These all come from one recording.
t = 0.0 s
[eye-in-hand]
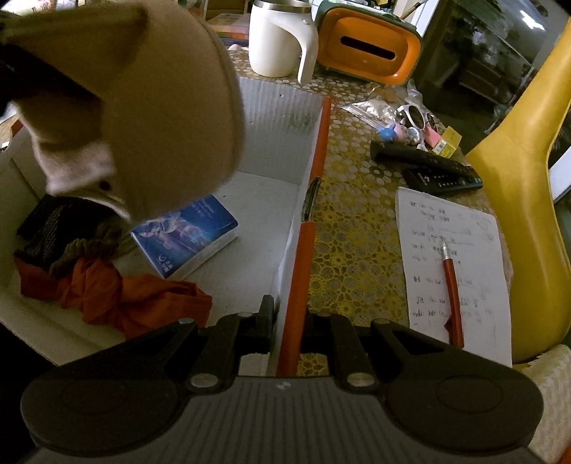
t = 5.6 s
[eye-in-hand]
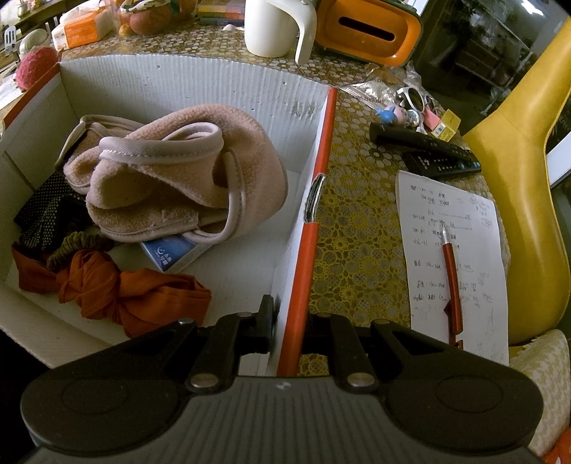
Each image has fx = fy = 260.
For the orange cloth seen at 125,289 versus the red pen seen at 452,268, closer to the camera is the orange cloth.
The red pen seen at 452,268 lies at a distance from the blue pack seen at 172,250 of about 270mm.
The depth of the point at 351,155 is 295mm.
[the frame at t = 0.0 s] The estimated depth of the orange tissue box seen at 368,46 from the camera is 361mm.
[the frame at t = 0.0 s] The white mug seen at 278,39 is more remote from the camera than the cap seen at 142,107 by 255mm.
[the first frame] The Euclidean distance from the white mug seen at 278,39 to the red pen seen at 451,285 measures 406mm.
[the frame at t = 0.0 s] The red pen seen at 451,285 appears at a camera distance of 239mm.
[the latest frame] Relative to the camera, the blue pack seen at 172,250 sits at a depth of 183mm.
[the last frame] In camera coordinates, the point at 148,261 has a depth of 199mm.
